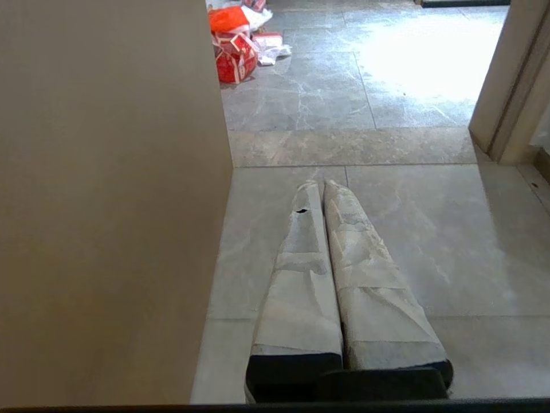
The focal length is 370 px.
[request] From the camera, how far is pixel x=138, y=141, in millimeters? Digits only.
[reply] 560
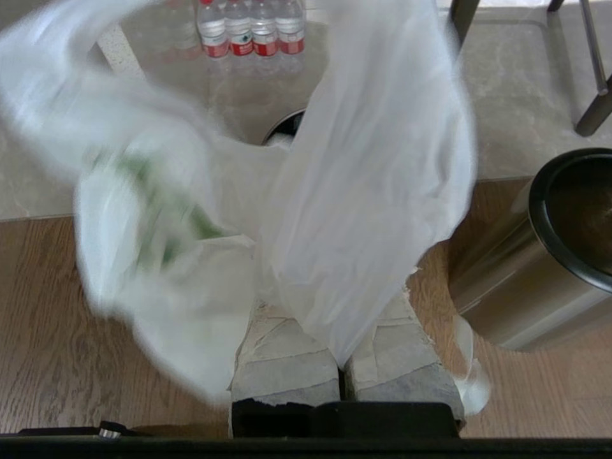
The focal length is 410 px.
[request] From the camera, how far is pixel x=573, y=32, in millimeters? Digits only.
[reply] 1125
